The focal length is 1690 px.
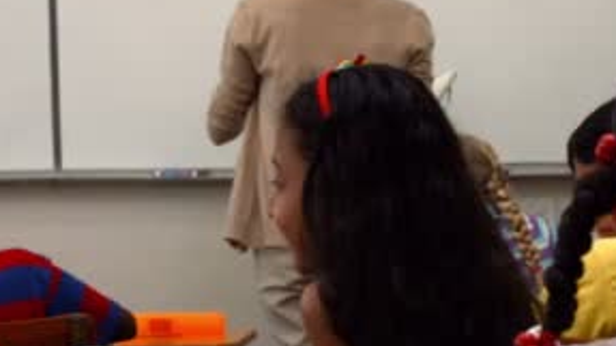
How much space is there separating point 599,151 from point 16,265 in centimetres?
225

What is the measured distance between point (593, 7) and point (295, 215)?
2512 millimetres

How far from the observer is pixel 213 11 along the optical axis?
4538 millimetres

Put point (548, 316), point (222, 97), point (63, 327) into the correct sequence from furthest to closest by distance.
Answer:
point (222, 97) → point (63, 327) → point (548, 316)

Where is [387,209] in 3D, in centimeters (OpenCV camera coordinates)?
(9, 4, 202)

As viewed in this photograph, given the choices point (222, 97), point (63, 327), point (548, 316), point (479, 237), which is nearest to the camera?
point (548, 316)

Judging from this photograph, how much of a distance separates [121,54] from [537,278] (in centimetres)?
192

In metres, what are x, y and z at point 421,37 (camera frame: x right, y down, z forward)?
(0.27, -0.32, 4.01)

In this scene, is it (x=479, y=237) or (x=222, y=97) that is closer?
(x=479, y=237)

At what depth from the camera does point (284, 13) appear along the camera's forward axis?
158 inches

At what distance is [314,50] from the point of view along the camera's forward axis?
3984 mm

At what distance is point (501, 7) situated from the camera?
4.49m

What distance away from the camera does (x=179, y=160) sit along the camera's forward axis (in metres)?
4.55

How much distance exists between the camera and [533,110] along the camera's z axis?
14.7 ft

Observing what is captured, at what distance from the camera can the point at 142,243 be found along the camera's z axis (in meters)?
4.58

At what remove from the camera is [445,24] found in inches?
177

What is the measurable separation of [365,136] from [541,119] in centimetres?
248

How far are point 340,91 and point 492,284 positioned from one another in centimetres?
32

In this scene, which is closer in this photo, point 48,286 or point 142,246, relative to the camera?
point 48,286

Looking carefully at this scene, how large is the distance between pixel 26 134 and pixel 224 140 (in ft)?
2.22

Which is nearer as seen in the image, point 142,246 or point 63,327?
point 63,327

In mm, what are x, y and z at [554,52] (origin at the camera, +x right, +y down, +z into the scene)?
(659, -322, 4490)

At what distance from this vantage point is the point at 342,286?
1.98 metres
